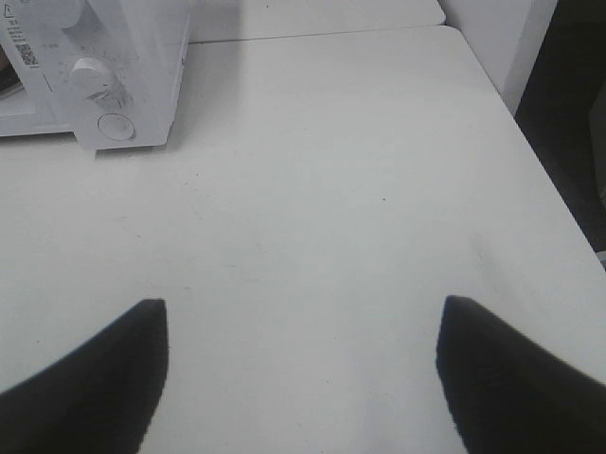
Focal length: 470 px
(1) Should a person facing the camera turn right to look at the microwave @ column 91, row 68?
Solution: yes
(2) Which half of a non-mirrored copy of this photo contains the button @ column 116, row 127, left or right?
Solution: left
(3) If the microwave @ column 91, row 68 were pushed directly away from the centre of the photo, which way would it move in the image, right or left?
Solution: left
